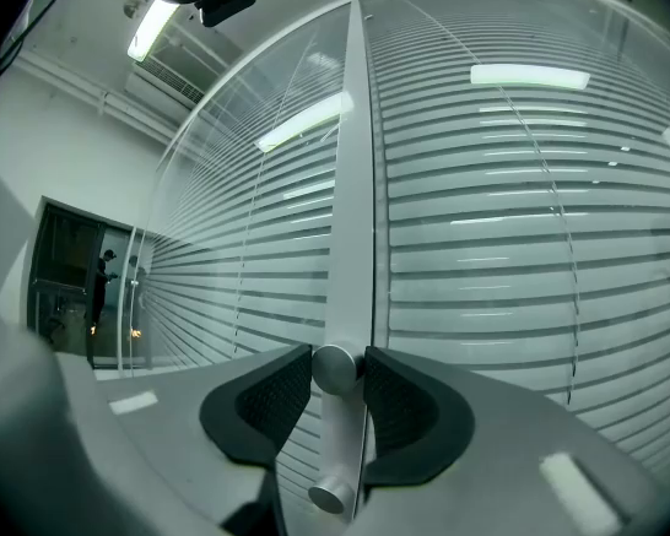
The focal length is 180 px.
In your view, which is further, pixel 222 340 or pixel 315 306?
pixel 222 340

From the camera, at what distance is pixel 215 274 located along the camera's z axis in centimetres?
27.9

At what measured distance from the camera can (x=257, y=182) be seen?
269 mm

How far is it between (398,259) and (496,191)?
96mm

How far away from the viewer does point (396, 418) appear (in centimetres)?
7.3

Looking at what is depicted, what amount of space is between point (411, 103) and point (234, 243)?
299 mm

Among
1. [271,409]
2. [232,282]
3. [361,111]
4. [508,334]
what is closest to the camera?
[271,409]

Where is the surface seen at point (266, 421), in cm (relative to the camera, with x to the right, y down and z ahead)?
(-3.1, 6.8, 6.6)

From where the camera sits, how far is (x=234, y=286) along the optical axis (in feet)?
0.80

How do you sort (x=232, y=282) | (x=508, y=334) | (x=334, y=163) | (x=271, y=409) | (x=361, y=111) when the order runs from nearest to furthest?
(x=271, y=409)
(x=508, y=334)
(x=361, y=111)
(x=334, y=163)
(x=232, y=282)

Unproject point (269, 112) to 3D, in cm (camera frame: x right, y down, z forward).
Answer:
(-14.6, -33.6, 31.9)

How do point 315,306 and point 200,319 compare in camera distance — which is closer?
point 315,306

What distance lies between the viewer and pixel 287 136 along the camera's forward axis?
0.26m

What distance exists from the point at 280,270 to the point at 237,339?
0.12m

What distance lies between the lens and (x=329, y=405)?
125 millimetres

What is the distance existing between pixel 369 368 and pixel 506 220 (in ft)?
0.46

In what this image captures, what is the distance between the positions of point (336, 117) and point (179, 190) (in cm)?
66.2

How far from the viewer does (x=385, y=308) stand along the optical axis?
13.7 cm

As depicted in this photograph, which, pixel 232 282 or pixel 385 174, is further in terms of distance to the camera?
pixel 232 282

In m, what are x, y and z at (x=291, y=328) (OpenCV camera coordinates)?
(-0.045, 0.062, 0.184)

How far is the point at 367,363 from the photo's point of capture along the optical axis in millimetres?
104

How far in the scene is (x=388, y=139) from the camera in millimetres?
160

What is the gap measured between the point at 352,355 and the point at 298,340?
82mm
